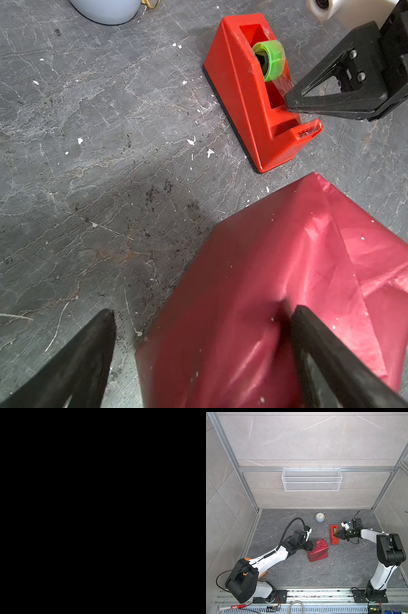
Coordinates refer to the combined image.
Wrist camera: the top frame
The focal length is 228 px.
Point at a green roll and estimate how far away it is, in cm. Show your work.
Location: (271, 60)
Edges: (261, 63), (284, 54)
Apparent size = √((284 − 261)² + (63 − 54)²) = 25 px
True size ≈ 2.6 cm
Distance from the camera = focal length × true size / apparent size = 228 × 2.6 / 25 = 23.7 cm
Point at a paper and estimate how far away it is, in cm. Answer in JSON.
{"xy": [284, 269], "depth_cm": 9.7}
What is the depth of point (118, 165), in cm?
22.4
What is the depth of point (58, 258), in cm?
18.6
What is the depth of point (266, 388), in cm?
7.9
